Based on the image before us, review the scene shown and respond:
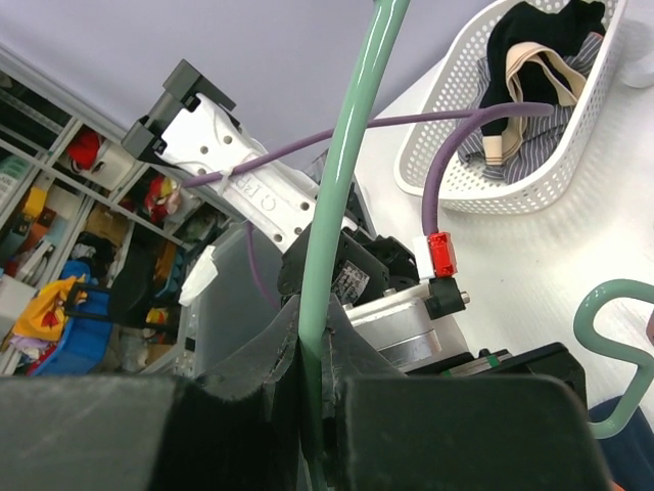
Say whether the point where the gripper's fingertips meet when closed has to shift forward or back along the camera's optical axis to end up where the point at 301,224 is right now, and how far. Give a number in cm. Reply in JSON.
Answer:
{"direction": "forward", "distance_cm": 18.4}

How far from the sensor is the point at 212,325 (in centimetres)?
90.2

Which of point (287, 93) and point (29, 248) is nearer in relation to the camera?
point (287, 93)

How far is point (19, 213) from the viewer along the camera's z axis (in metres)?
2.105

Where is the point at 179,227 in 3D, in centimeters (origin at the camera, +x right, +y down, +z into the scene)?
(-96.8, -13.5, 260.7)

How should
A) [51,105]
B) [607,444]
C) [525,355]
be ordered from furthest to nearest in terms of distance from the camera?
[51,105] > [607,444] > [525,355]

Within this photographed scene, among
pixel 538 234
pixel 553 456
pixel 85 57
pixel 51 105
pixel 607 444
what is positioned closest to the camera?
pixel 553 456

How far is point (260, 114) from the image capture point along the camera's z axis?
2.755 ft

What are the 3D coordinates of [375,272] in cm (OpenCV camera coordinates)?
(2.9, 1.5, 25.2)

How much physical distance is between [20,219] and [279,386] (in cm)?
259.4

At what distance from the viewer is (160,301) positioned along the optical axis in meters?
2.257

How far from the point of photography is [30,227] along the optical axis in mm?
2111

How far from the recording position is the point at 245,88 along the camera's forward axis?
0.798 meters

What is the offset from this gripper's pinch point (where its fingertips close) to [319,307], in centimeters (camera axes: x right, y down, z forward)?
(0.3, -0.4, -4.6)

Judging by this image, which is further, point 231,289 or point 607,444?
point 231,289

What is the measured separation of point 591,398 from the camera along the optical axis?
1.200 ft

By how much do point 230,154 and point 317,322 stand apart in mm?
259

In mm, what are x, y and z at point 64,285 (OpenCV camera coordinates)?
(-1138, 161, 1724)

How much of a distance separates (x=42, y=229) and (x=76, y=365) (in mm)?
899

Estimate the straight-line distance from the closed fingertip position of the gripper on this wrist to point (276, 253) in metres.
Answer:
0.718

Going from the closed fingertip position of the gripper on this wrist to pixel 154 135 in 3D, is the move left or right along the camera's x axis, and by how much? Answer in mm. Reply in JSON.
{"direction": "left", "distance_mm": 138}

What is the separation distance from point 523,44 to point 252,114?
0.543 meters

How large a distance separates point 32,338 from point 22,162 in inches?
45.77

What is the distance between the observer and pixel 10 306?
1.725 metres

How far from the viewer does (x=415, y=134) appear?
0.598 meters

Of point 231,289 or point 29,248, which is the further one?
point 29,248

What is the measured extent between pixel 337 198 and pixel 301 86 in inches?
30.96
